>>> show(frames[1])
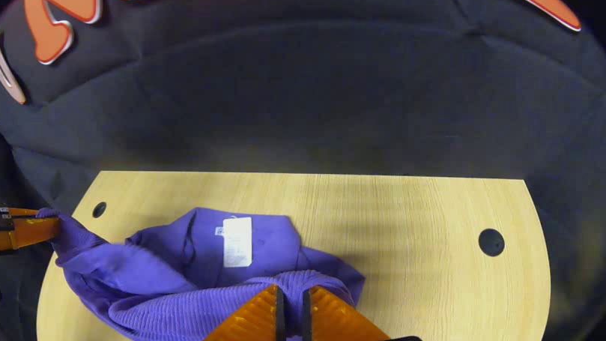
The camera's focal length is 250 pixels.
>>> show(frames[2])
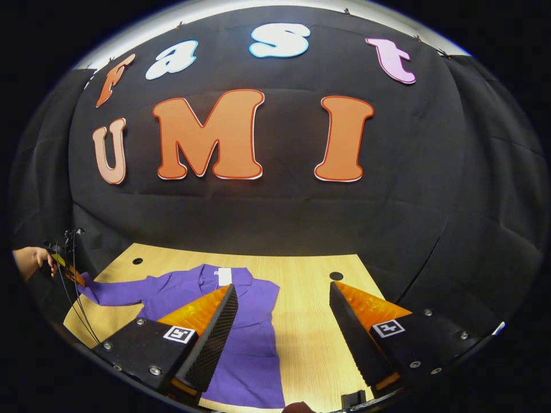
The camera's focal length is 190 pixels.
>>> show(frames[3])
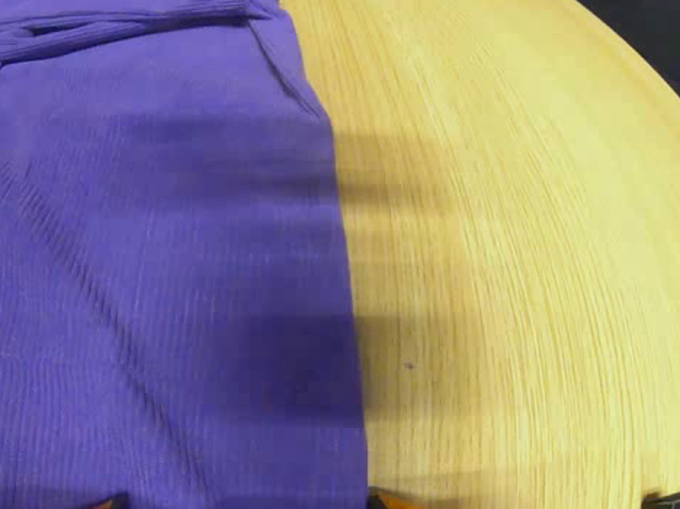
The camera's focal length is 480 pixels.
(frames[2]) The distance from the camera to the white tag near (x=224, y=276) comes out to 23.4 inches.
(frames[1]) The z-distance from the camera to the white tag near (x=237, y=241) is 13.5 inches.
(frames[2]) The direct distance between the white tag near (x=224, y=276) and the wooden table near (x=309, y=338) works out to 14.9 inches.
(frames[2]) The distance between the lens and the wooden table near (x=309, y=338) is 13.8 inches.
